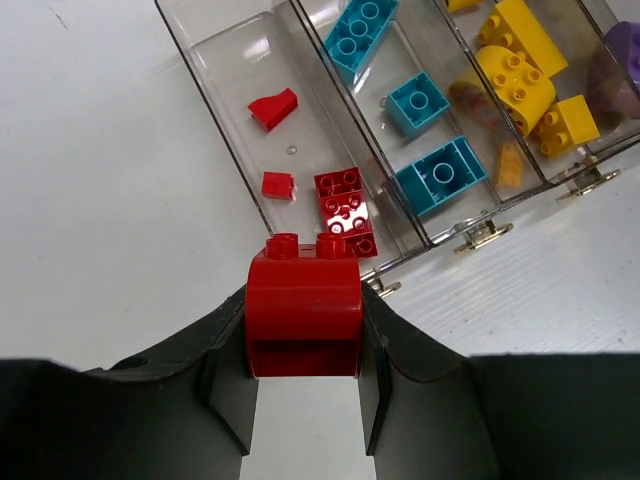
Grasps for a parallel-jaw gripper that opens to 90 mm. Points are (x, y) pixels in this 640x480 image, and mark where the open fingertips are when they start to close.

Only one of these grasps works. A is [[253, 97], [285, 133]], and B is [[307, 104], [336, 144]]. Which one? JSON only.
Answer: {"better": "A", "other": "finger_hits_object"}

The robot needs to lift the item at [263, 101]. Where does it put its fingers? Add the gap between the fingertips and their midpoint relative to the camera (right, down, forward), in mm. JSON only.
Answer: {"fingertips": [[257, 93], [289, 131]], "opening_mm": 38, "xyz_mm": [-37, -100, 292]}

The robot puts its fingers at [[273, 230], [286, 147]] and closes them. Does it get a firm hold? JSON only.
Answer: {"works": true}

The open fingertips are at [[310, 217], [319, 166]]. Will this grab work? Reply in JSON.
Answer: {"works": false, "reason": "misses"}

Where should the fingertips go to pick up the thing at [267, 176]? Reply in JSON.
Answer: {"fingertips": [[276, 214], [283, 162]]}

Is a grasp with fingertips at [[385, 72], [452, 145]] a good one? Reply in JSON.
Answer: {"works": false, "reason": "blocked"}

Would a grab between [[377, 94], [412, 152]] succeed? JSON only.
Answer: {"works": true}

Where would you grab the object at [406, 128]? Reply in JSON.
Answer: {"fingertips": [[388, 90], [417, 146]]}

